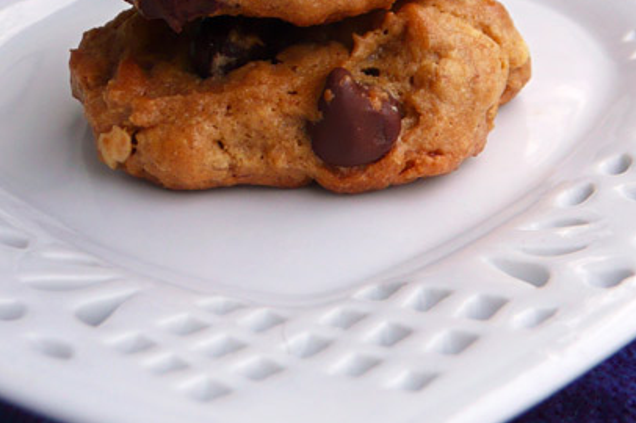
The actual length of the bottom cookie @ x=303, y=94 is close to 2.4 inches.
In this image, the depth of the bottom cookie @ x=303, y=94 is roughly 9.3 inches.
